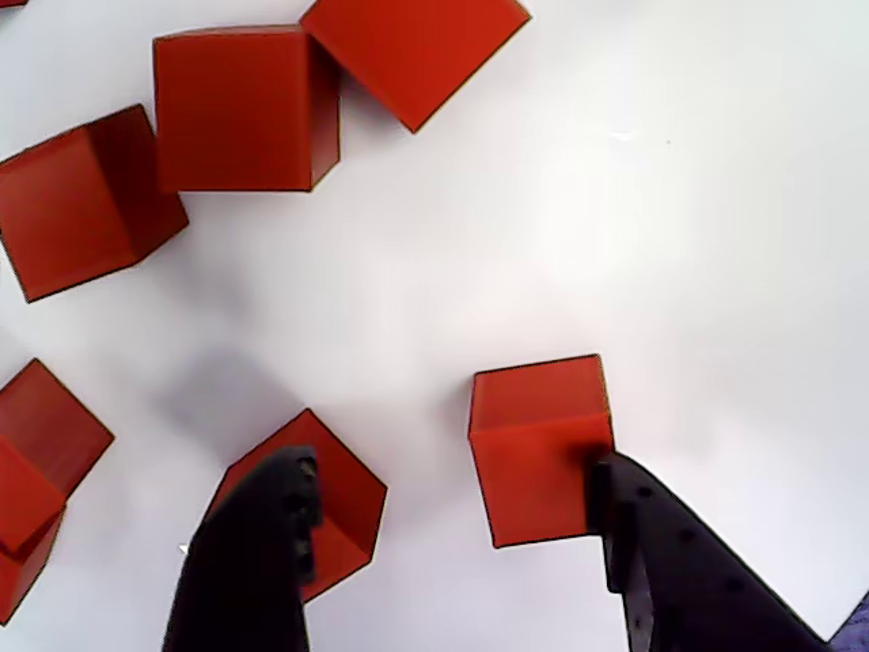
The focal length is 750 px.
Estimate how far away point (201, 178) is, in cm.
9.1
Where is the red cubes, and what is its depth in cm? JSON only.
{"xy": [539, 446], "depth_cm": 11.1}
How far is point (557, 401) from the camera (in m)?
0.115
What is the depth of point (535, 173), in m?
0.116
